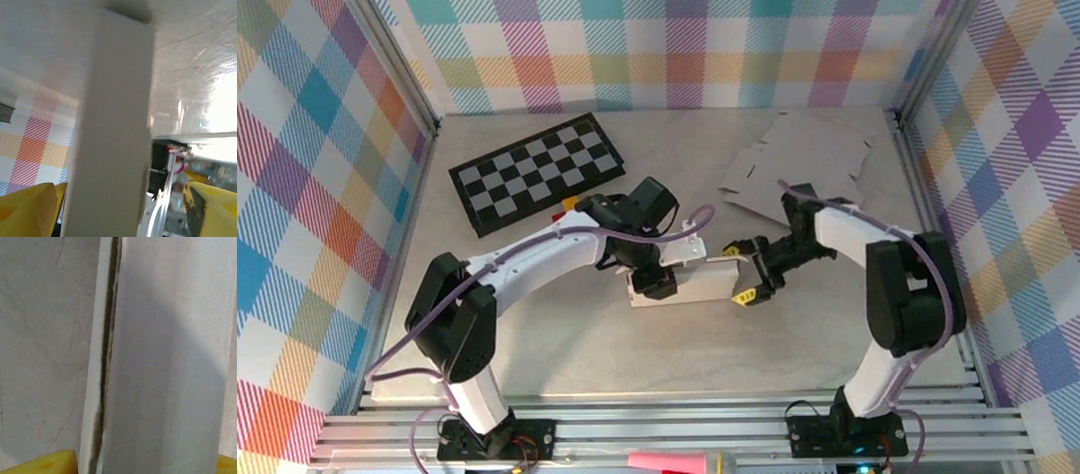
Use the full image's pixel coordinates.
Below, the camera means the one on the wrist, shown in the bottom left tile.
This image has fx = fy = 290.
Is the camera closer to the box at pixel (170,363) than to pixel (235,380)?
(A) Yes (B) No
(A)

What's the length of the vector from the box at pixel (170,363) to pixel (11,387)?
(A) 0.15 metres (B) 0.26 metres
(A)

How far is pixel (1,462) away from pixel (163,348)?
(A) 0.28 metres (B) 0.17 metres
(B)

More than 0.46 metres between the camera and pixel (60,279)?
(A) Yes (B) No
(B)

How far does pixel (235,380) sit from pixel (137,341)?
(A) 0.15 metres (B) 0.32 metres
(A)

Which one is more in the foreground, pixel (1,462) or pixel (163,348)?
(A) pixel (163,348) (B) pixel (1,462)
(A)

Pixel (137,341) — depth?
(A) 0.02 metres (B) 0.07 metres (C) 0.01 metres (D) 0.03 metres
(B)

